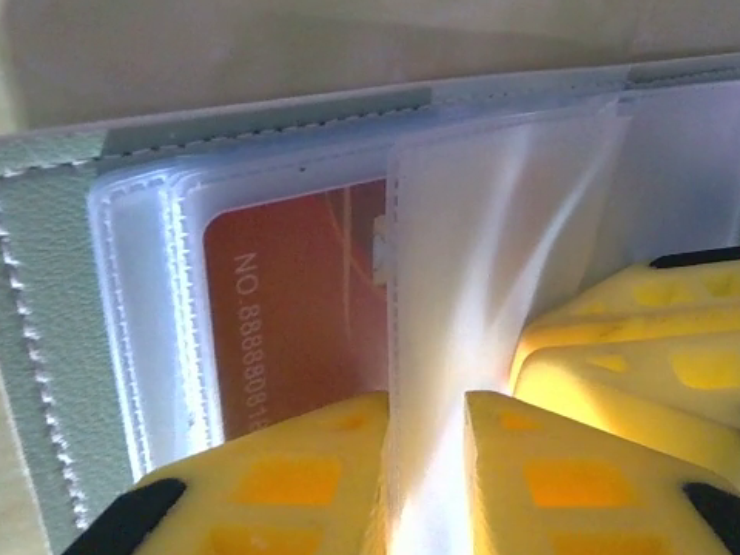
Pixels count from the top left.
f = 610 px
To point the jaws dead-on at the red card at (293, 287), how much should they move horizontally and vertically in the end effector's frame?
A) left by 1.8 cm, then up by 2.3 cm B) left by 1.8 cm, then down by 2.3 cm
A
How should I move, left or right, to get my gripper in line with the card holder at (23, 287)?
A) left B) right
A
